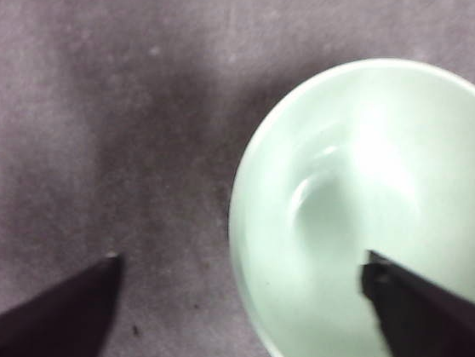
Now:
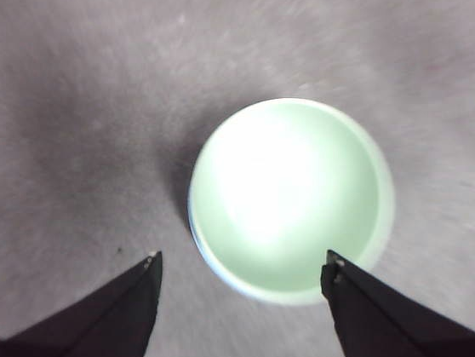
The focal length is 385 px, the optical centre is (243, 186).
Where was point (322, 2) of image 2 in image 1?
out of view
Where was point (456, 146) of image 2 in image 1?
out of view
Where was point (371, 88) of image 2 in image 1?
out of view
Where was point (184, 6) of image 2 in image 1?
out of view
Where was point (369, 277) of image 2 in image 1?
on the gripper
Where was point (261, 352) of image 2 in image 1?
out of view
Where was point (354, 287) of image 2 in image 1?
on the gripper
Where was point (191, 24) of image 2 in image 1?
out of view
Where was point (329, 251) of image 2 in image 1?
on the gripper
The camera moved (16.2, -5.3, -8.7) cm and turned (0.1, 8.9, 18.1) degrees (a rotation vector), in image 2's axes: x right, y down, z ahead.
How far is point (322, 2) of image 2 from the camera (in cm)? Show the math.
Match in image 1: out of view, so can't triangulate
Estimated depth ≈ 43.3 cm
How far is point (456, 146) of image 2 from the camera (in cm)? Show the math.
Match in image 1: out of view, so can't triangulate
Estimated depth ≈ 43.2 cm
